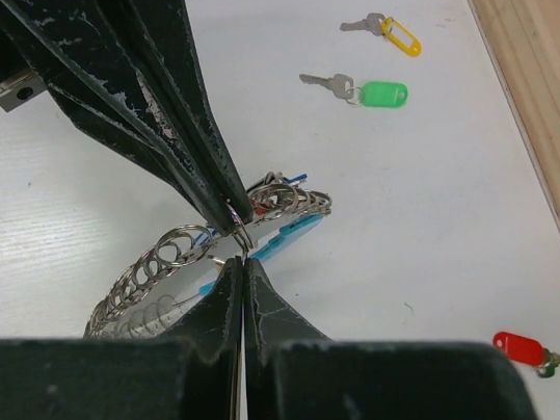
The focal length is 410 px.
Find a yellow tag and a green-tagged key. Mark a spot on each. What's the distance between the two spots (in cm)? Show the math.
Yellow tag: at (393, 30), depth: about 40.1 cm
Green-tagged key: at (375, 94), depth: about 36.8 cm
Difference in the image plane: about 7.9 cm
Depth difference = 40.1 - 36.8 = 3.3 cm
Distance = sqrt(difference in the image plane^2 + depth difference^2) = sqrt(7.9^2 + 3.3^2) = 8.6 cm
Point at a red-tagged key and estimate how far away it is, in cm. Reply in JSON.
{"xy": [521, 348], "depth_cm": 34.4}
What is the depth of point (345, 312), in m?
0.323
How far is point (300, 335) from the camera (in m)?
0.079
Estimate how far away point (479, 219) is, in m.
0.372
